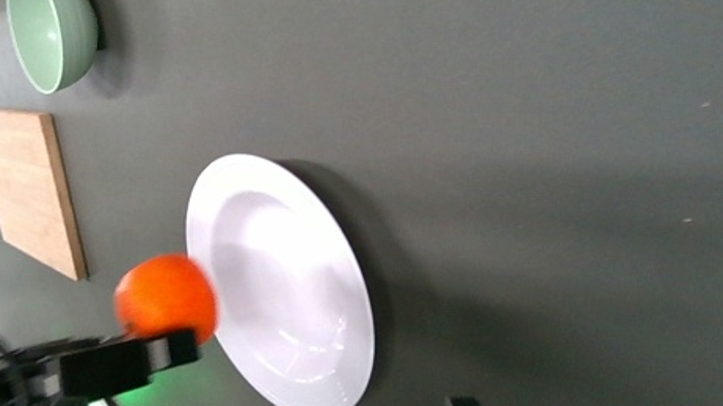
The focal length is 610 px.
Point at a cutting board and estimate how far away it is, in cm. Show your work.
Location: (18, 140)
Edge pixels: (10, 110), (44, 264)
Size in the image = √((44 - 10)² + (264 - 110)²) = 158 px
Real size ≈ 24.1 cm
Distance from the camera = focal length · real size / size in the image = 610 · 24.1 / 158 = 93.0 cm
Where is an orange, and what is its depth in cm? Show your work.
Location: (163, 295)
Edge pixels: (115, 290), (215, 301)
Size in the image = √((215 - 115)² + (301 - 290)²) = 101 px
Real size ≈ 7.3 cm
Distance from the camera = focal length · real size / size in the image = 610 · 7.3 / 101 = 44.1 cm
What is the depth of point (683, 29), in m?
0.259
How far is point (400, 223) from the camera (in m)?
0.405
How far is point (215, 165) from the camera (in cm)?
48.0
